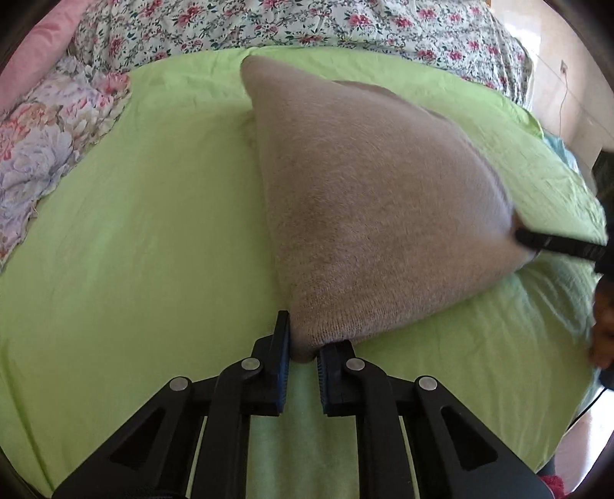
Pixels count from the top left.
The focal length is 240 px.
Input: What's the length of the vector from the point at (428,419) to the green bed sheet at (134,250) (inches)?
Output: roughly 7.6 inches
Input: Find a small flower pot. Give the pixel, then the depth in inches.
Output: I don't see any small flower pot in this image.
